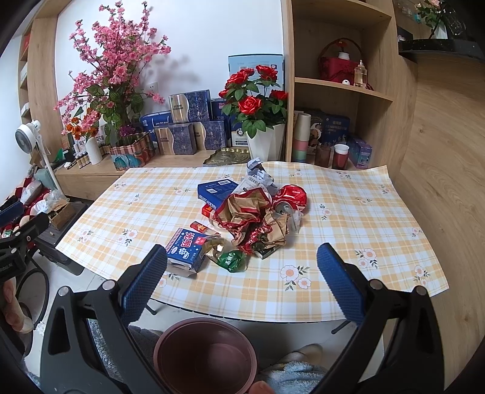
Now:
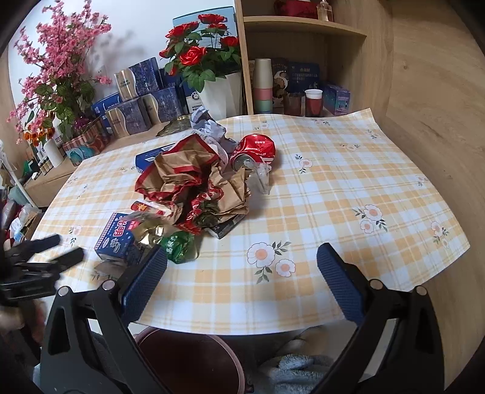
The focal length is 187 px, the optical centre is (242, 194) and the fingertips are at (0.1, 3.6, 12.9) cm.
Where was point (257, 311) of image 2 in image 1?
[283, 308]
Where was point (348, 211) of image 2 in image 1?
[351, 251]
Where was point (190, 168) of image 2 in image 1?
[254, 211]
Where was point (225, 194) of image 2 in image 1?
[273, 230]
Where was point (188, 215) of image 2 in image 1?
[247, 241]
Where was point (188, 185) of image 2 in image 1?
[250, 221]
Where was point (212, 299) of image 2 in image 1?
[254, 298]
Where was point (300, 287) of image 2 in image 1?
[312, 296]
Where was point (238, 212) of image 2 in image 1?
[279, 243]
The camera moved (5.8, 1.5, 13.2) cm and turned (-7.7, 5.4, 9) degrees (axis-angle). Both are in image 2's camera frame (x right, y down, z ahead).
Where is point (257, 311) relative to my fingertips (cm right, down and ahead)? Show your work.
Same point in image 1: (283, 308)
Lens distortion: too large to triangulate
Estimated depth ≈ 19.3 cm
Right of the camera ≈ 1.7 cm
Down from the camera ≈ 14.1 cm
Offset = (right, down, depth) - fingertips = (1.7, 14.1, 19.3) - (0.1, 3.6, 12.9) = (1.6, 10.5, 6.4) cm
Would the fingertips close on that exact spot? no
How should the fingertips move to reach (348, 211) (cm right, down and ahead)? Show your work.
Same point in image 1: (351, 251)
Lens distortion: too large to triangulate
Estimated depth ≈ 28.5 cm
Right of the camera ≈ 18.1 cm
Down from the camera ≈ 2.9 cm
Offset = (right, down, depth) - fingertips = (18.1, 2.9, 28.5) - (0.1, 3.6, 12.9) = (18.0, -0.7, 15.6) cm
Would the fingertips close on that exact spot? no
